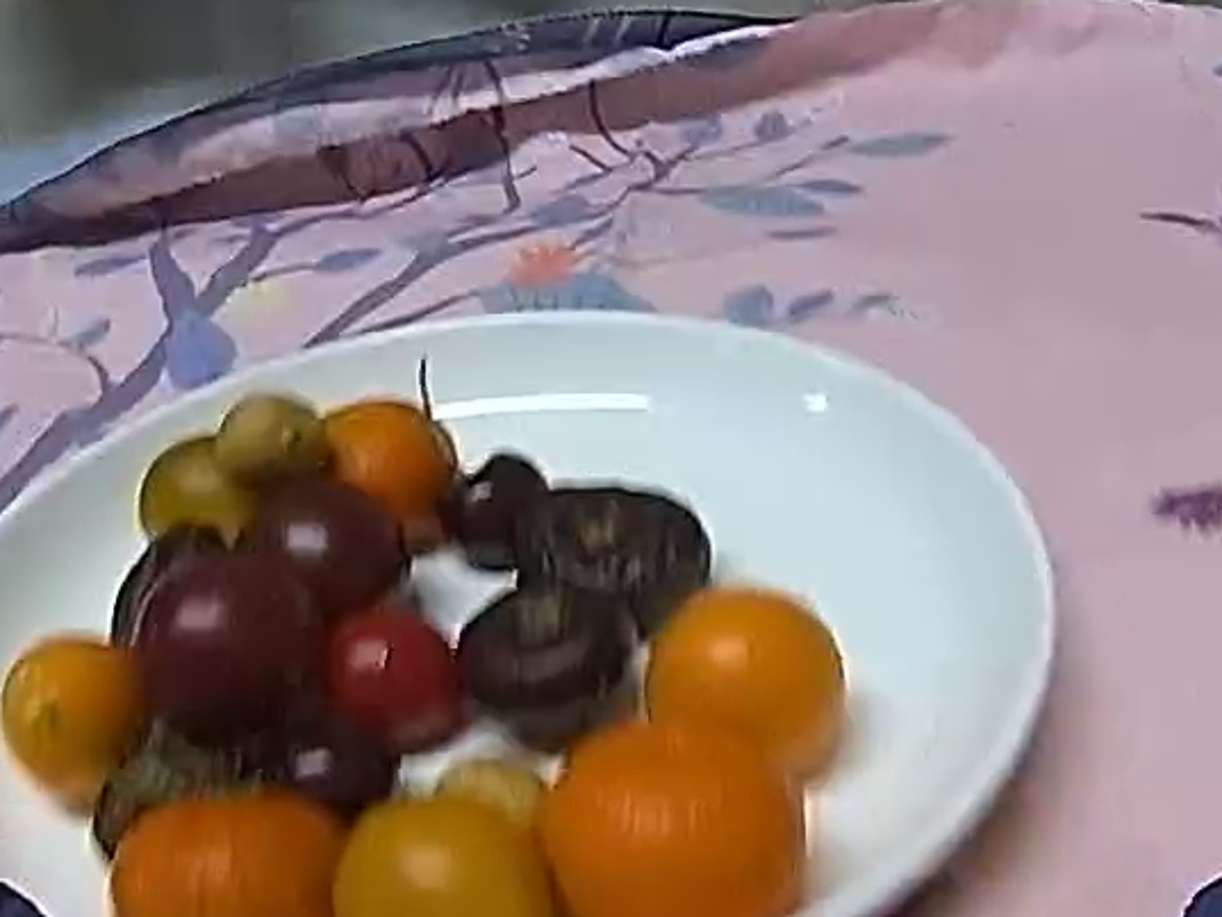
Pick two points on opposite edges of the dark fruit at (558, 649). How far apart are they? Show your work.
True size ≈ 3.4 cm
Endpoints: (492, 716), (611, 597)
Apparent size = sqrt((611 - 492)^2 + (716 - 597)^2) = 168 px
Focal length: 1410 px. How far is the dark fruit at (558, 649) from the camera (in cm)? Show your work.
Depth = focal length * true size / apparent size = 1410 * 3.4 / 168 = 28.5 cm
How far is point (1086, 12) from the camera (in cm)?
61.7
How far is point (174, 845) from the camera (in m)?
0.223
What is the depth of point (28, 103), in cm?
118.0
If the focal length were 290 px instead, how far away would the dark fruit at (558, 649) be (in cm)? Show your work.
Depth = focal length * true size / apparent size = 290 * 3.4 / 168 = 5.9 cm
